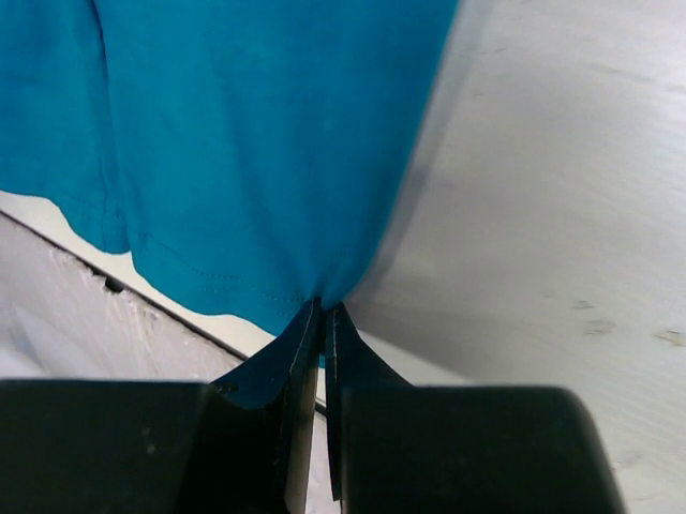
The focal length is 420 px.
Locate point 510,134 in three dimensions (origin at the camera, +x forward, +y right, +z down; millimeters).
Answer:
(91, 37, -28)

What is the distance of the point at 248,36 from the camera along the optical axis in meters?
0.102

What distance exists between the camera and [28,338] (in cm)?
38.0

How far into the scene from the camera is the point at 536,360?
4.76 inches

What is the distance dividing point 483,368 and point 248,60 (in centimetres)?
11.2

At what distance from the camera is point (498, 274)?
11.2 centimetres

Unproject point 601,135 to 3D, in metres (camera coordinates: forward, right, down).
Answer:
(0.083, 0.052, -0.026)

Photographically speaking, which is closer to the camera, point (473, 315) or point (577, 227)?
point (577, 227)

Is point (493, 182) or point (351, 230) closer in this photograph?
point (493, 182)

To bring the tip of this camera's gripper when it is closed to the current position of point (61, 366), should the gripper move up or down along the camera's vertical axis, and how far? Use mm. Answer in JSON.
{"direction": "down", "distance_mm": 77}

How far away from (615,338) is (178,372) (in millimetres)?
217

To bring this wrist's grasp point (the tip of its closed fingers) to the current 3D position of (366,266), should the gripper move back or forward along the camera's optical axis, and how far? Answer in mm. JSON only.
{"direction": "back", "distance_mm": 20}

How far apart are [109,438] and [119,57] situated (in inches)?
5.02

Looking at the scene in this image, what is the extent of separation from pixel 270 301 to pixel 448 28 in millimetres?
104

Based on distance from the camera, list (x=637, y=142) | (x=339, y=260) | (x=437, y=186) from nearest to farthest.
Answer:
(x=637, y=142), (x=437, y=186), (x=339, y=260)

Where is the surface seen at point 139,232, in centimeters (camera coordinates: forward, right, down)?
(16.3, -7.9, -1.2)

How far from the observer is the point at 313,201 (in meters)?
0.122

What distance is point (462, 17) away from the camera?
0.273ft

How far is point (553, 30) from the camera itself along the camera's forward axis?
7.8 cm

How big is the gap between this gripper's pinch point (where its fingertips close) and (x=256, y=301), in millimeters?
27

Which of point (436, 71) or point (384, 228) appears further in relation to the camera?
point (384, 228)

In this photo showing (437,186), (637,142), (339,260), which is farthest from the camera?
(339,260)

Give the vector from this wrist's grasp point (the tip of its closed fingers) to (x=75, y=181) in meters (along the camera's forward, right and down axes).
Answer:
(0.015, -0.100, -0.049)

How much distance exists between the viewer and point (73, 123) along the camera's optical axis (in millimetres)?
147

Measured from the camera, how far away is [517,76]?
84 mm

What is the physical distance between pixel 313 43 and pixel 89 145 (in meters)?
0.099

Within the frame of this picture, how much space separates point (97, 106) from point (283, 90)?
73mm
